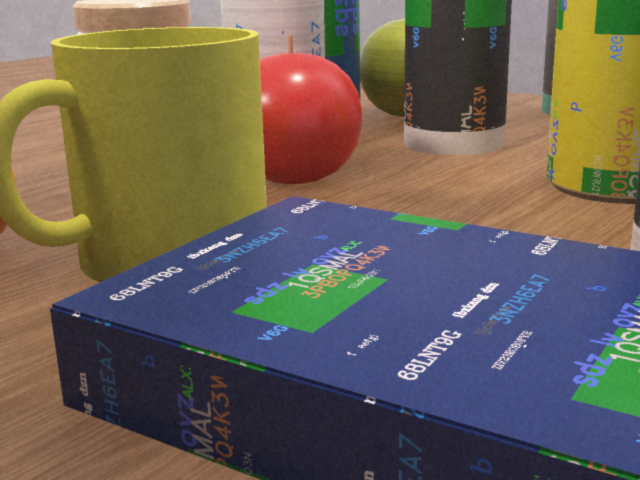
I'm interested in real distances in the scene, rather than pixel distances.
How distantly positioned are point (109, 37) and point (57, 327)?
0.174 meters

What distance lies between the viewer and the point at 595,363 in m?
0.199

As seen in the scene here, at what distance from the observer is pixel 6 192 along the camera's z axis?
0.309m

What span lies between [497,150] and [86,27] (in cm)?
26.7

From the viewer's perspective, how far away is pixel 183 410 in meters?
0.221

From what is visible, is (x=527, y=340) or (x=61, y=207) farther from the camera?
(x=61, y=207)

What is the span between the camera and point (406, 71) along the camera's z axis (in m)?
0.543

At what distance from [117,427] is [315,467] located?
0.223 ft

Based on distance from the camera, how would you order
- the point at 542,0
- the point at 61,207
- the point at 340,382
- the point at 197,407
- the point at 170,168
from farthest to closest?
the point at 542,0, the point at 61,207, the point at 170,168, the point at 197,407, the point at 340,382

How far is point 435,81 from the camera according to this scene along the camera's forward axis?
1.713 ft

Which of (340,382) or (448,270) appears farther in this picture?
(448,270)

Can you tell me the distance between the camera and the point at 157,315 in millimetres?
231

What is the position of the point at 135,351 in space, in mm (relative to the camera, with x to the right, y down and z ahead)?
(-50, 30, 225)

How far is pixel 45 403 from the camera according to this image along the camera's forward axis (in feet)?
0.827

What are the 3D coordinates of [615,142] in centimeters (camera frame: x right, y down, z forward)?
(14.7, -4.9, 41.5)

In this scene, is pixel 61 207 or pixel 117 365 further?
pixel 61 207

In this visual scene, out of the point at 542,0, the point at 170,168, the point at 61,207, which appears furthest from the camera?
the point at 542,0

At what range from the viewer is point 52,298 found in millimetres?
328

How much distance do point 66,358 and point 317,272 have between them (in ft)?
0.258

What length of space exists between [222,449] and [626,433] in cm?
10.1

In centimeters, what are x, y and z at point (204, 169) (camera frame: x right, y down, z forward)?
(-4.5, -2.7, 32.4)

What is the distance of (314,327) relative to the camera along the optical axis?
0.221 m

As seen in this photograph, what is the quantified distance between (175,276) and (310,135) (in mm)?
196
